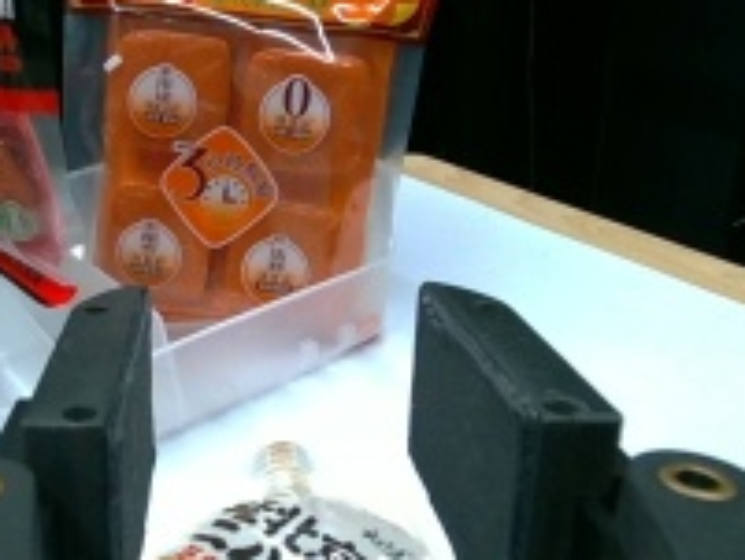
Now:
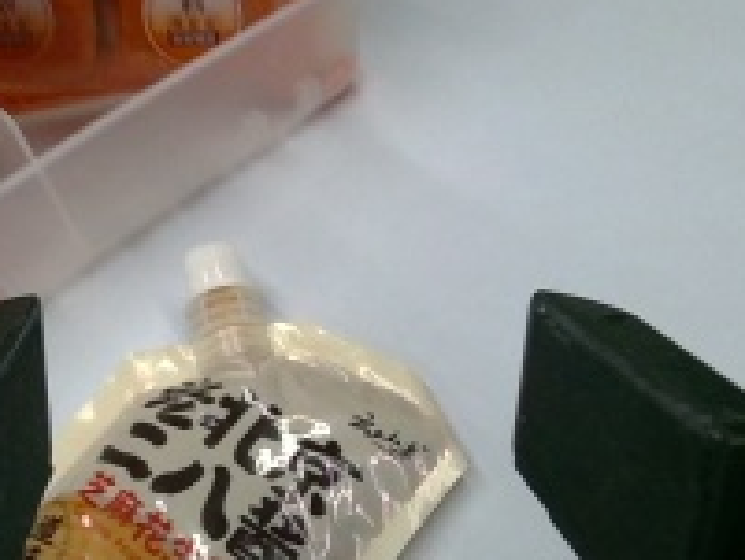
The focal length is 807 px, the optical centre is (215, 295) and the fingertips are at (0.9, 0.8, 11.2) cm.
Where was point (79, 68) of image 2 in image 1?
[191, 296]
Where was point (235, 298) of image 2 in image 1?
[290, 451]
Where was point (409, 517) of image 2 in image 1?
out of view
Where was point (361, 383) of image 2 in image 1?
[371, 515]
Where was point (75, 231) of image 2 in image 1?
[181, 400]
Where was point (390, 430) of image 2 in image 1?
[388, 541]
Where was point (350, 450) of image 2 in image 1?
[361, 548]
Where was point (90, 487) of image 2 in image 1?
[185, 552]
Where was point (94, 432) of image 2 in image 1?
[188, 527]
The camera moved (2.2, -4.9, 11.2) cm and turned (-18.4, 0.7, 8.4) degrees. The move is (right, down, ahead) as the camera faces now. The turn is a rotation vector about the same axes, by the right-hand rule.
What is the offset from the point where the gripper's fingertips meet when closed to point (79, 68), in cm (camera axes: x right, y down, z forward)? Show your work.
Same point in image 1: (191, 296)
Lens distortion: small
Without the rotation = (191, 296) rotated by (18.4, -0.7, -8.4) degrees = (160, 33)
Parallax in x = 160 - 79 = 81 px
Pixels from centre = 160 - 215 = -55 px
Depth = (focal length × move right - pixels from centre × move ahead) / parallax = (807 × 2.2 - (-55) × 11.2) / 81 = (1775.4 - (-616)) / 81 = 2391.4 / 81 = 29.5 cm
Right of the camera = (x - centre x) × depth / focal length = (79 - 215) × 29.5 / 807 = -5.0 cm
Down from the camera = (y - centre y) × depth / focal length = (68 - 295) × 29.5 / 807 = -8.3 cm
From the fingertips = (right, down, depth) - fingertips = (-5.0, -8.3, 29.5) - (0.9, 0.8, 11.2) = (-5.9, -9.1, 18.3) cm
Is that point where the fingertips would close? no
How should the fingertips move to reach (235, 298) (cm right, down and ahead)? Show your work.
Same point in image 1: (290, 451)
Lens distortion: small
Without the rotation = (290, 451) rotated by (18.4, -0.7, -8.4) degrees = (282, 178)
Parallax in y = 178 - 298 = -120 px
Pixels from centre = 178 - 295 = -117 px
Depth = (focal length × move down - pixels from centre × move ahead) / parallax = (807 × (-4.9) - (-117) × 11.2) / (-120) = (-3954.3 - (-1310.4)) / (-120) = -2643.9 / (-120) = 22.0 cm
Right of the camera = (x - centre x) × depth / focal length = (235 - 215) × 22.0 / 807 = 0.5 cm
Down from the camera = (y - centre y) × depth / focal length = (298 - 295) × 22.0 / 807 = 0.1 cm
From the fingertips = (right, down, depth) - fingertips = (0.5, 0.1, 22.0) - (0.9, 0.8, 11.2) = (-0.4, -0.7, 10.8) cm
Is that point where the fingertips would close? no
